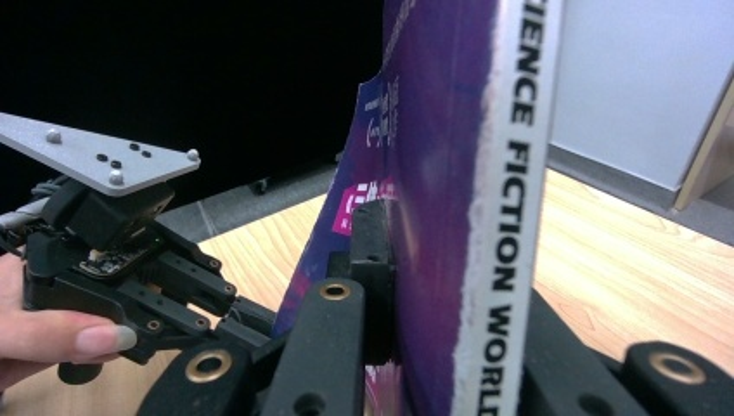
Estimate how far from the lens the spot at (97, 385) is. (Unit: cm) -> Around 29.3 cm.
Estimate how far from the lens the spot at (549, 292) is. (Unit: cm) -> Around 32.7 cm.
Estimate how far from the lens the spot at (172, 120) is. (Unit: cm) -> Around 115.6 cm.
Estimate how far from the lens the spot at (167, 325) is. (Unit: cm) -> Around 18.7 cm.
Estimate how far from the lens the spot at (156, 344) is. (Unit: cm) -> Around 18.3 cm.
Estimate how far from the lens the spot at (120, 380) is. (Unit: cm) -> Around 29.5 cm.
